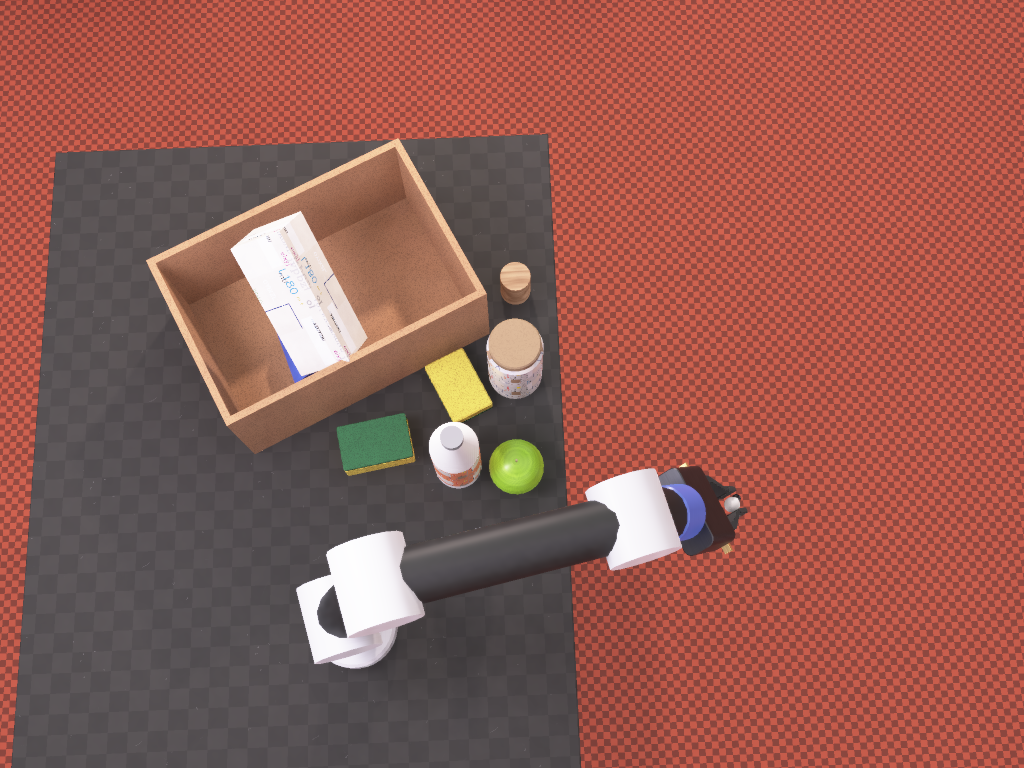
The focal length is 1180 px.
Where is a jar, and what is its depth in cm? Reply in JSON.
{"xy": [515, 358], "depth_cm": 156.5}
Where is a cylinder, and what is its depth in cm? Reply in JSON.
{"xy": [515, 283], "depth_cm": 168.8}
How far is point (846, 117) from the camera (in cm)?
278.3
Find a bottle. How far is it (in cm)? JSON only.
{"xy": [455, 454], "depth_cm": 152.7}
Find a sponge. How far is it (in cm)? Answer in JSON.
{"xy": [375, 444], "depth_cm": 164.5}
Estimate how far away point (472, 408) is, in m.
1.674
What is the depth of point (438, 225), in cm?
160.6
